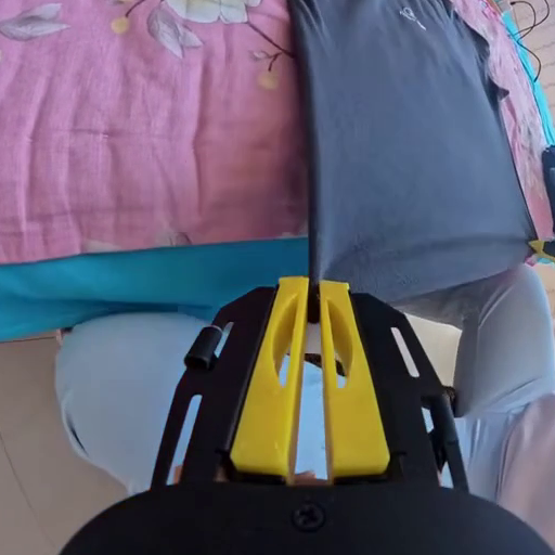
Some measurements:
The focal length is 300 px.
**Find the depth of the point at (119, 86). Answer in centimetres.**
17.2 centimetres

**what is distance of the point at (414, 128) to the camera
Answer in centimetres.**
31.1 centimetres

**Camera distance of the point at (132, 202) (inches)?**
7.4 inches

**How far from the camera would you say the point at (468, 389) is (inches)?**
16.8 inches

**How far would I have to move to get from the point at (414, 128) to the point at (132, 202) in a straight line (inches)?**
12.2 inches

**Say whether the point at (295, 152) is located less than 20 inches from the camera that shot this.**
yes

